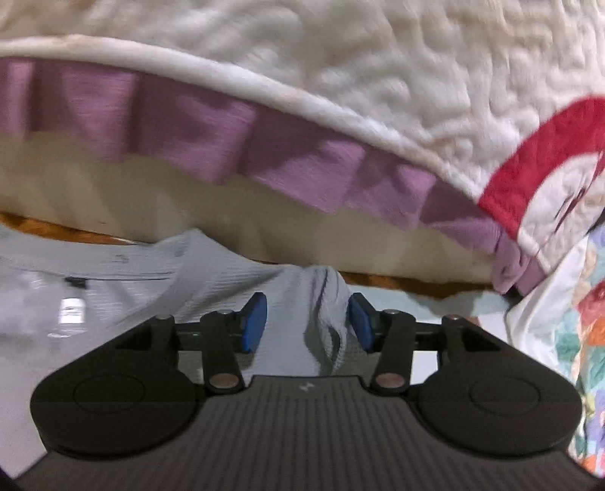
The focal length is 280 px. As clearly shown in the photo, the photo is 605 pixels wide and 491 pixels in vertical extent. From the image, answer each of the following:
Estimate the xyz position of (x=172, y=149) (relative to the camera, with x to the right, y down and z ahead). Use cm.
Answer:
(-6.6, -4.1, 12.4)

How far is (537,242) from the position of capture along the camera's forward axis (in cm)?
16.7

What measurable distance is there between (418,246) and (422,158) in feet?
0.328

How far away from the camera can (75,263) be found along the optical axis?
143 mm

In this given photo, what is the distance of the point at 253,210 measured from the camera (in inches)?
6.83

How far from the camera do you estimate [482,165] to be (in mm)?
153

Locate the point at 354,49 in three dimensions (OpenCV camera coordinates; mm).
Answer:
(21, -80, 102)

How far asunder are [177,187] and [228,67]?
3.13 inches

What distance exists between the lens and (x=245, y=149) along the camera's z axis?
131 mm

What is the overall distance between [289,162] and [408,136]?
6.5cm

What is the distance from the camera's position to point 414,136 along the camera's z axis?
138 millimetres

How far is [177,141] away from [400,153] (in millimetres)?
115

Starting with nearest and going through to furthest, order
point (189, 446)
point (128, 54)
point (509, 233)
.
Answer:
point (189, 446)
point (128, 54)
point (509, 233)

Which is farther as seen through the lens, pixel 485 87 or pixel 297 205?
pixel 297 205

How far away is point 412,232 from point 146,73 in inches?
7.98

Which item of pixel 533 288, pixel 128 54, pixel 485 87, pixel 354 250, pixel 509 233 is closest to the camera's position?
pixel 128 54

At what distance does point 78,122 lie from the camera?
9.8 cm

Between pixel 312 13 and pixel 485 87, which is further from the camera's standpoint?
pixel 485 87

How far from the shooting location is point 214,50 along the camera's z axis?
94 mm

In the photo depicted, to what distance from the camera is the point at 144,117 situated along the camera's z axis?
0.107 metres

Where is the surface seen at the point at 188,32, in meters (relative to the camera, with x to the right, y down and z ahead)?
(-0.047, -0.081, 0.086)

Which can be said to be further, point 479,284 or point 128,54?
point 479,284

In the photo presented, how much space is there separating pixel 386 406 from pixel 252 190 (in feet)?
0.445
